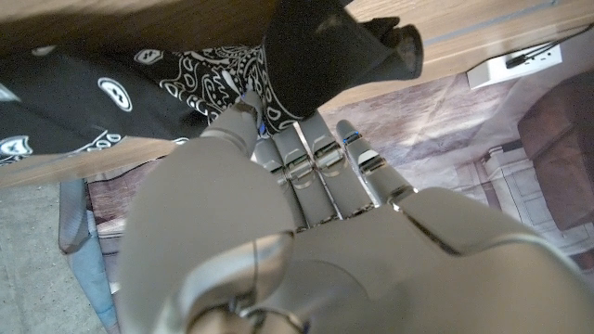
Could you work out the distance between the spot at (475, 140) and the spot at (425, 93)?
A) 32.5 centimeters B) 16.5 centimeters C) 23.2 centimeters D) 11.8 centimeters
B) 16.5 centimeters
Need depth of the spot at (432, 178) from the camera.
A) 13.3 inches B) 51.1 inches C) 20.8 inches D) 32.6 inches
C) 20.8 inches
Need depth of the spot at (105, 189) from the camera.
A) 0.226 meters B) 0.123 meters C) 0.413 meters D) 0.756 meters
D) 0.756 meters
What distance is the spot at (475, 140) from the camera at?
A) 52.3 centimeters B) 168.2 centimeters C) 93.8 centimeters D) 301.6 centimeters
A) 52.3 centimeters
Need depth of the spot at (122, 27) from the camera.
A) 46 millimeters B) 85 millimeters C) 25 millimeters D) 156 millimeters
D) 156 millimeters
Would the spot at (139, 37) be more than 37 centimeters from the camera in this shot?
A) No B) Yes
A) No
